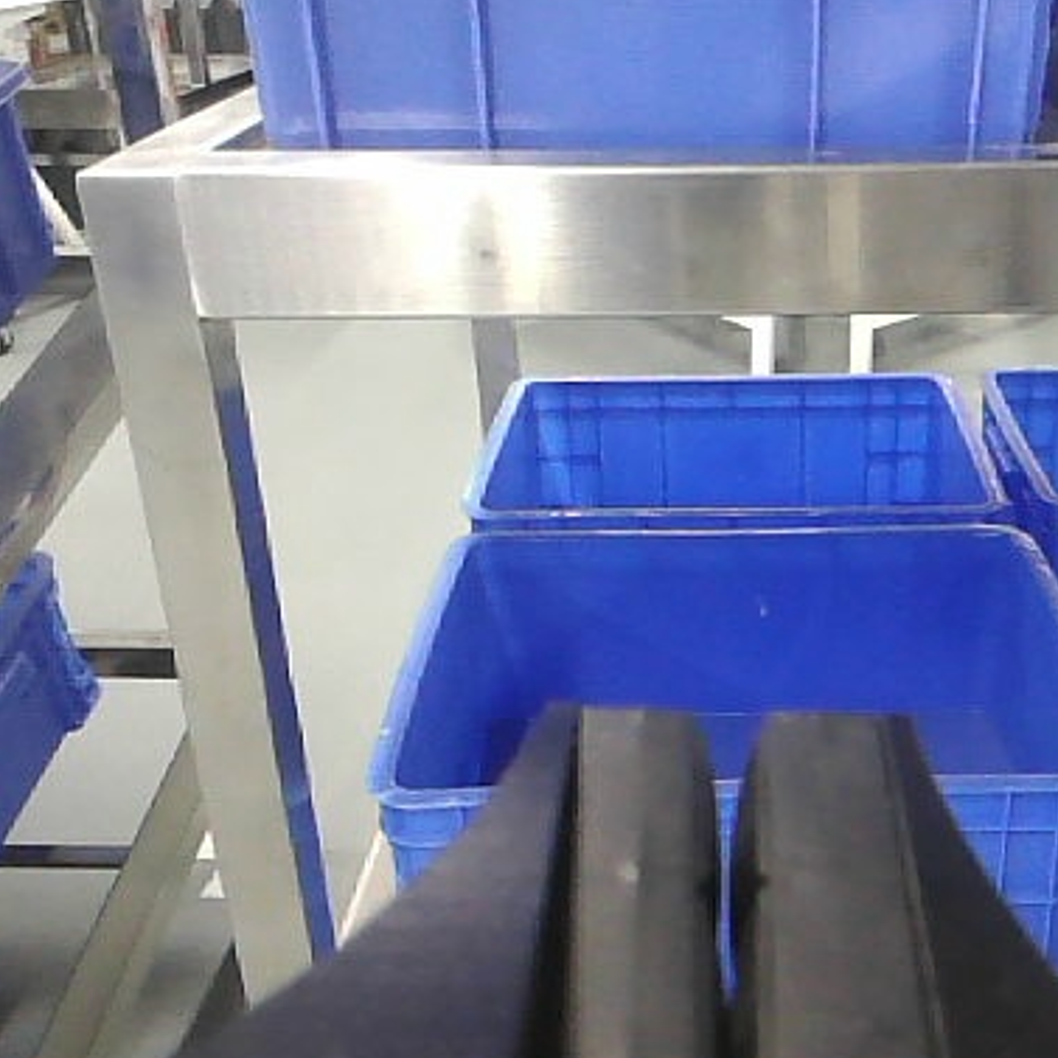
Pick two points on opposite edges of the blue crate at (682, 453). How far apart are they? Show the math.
Real size ≈ 42.7 cm
Edge pixels: (483, 456), (980, 449)
Size in pixels = √((980 - 483)² + (456 - 449)²) = 497 px
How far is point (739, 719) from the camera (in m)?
1.08
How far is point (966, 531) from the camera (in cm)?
104.3
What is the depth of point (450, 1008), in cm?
7.4
